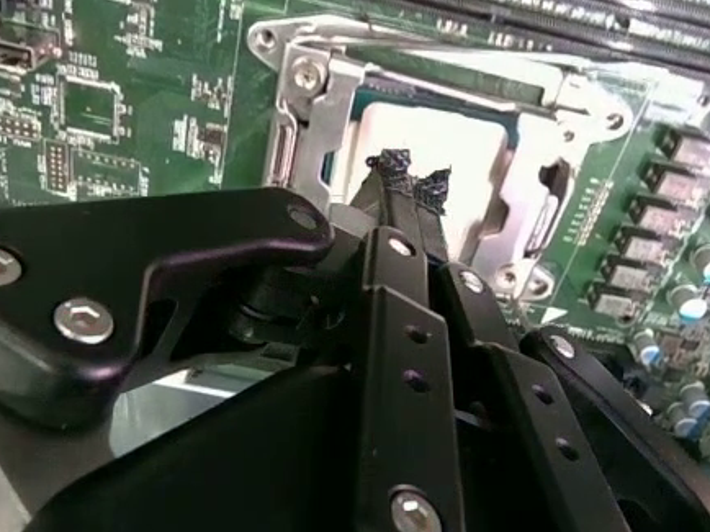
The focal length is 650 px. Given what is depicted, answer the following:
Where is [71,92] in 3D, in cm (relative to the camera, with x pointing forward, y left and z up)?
(17.4, 7.8, 4.7)

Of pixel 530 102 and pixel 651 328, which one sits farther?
pixel 651 328

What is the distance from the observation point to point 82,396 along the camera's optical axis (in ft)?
0.223

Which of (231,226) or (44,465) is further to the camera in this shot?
(231,226)

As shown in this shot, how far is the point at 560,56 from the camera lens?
6.37 inches

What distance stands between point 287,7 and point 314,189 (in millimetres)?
48

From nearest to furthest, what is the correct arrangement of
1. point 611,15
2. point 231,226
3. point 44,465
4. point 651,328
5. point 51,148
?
1. point 44,465
2. point 231,226
3. point 611,15
4. point 51,148
5. point 651,328

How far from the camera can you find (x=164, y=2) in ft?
0.525

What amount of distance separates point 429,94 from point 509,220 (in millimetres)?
39

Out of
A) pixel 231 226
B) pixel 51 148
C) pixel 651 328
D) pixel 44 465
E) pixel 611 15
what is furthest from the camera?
pixel 651 328

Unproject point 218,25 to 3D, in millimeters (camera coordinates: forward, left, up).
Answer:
(163, 35, 61)

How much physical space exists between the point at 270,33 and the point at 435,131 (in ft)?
0.161

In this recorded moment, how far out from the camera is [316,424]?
7.9cm

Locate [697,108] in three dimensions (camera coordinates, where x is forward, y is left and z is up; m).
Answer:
(0.169, -0.090, 0.041)

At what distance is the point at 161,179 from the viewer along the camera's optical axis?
0.188m

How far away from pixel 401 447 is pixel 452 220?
0.118 metres

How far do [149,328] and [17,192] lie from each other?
125 mm

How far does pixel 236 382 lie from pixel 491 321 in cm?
13.2

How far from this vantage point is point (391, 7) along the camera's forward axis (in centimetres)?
15.7

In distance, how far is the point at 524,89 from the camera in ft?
0.548

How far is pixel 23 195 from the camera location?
19.3 cm

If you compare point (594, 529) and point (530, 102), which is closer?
point (594, 529)

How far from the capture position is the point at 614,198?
0.607ft
